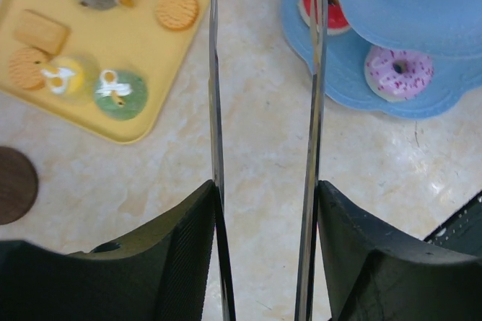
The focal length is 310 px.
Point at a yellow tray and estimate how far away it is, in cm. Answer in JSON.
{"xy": [120, 35], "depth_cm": 36.0}
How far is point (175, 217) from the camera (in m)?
0.097
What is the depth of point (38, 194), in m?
0.358
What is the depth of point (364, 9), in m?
0.248
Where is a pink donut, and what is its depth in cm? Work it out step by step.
Location: (398, 70)
Opposite edges: (364, 71), (431, 80)
Size in the image = √((431 − 364)² + (80 − 71)²) = 68 px
Real size ≈ 6.8 cm
Distance from the camera = focal length × real size ÷ size in the image = 310 × 6.8 ÷ 68 = 31.0 cm
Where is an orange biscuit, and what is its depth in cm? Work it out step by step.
Location: (177, 3)
Opposite edges: (159, 0), (195, 18)
Size in the image = √((195 − 159)² + (18 − 0)²) = 40 px
Real size ≈ 4.7 cm
Distance from the camera = focal length × real size ÷ size in the image = 310 × 4.7 ÷ 40 = 36.4 cm
